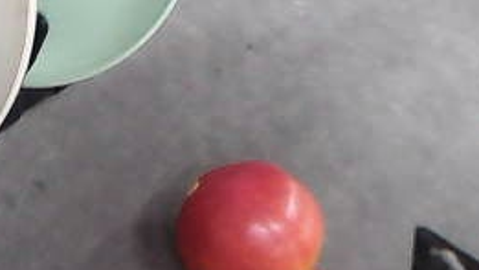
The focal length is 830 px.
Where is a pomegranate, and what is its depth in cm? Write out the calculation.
Position in the image: (252, 230)
Edge pixels: (176, 236), (323, 231)
Span in the image = √((323 − 176)² + (236 − 231)²) = 147 px
Physical span ≈ 8.2 cm
Depth = focal length × physical span / span in the image = 830 × 8.2 / 147 = 46.3 cm
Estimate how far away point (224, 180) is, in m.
0.468
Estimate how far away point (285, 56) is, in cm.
69.4
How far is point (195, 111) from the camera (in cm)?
60.1
